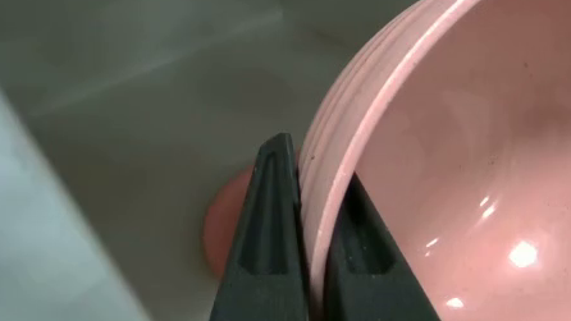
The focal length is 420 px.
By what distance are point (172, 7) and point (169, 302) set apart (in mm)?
405

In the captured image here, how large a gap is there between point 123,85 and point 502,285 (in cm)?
52.9

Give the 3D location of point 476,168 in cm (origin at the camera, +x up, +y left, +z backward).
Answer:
(-0.3, -7.3, -16.2)

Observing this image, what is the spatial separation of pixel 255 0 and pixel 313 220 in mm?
616

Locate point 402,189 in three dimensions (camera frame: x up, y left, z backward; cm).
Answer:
(-1.1, -4.2, -15.1)

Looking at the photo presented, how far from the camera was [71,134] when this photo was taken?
1.613 feet

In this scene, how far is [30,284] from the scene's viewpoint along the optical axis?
0.097 m

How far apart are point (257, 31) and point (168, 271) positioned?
43.9 cm

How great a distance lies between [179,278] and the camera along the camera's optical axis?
33.5cm

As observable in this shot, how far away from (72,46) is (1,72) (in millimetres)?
82

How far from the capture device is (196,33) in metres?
0.620

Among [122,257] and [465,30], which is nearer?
[465,30]

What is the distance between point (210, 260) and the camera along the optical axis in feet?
1.087

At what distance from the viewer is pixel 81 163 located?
0.452m

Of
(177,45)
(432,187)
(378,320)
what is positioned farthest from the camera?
(177,45)

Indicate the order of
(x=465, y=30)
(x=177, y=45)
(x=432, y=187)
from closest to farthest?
(x=465, y=30) → (x=432, y=187) → (x=177, y=45)

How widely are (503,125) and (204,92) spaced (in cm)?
43.9

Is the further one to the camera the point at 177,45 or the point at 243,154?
the point at 177,45

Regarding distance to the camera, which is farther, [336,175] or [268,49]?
[268,49]

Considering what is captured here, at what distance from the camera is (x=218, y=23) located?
633mm

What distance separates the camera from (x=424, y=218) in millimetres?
161

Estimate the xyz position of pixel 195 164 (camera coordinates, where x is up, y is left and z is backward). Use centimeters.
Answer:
(-0.5, 9.5, -44.5)

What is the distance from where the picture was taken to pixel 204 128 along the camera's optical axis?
490 mm
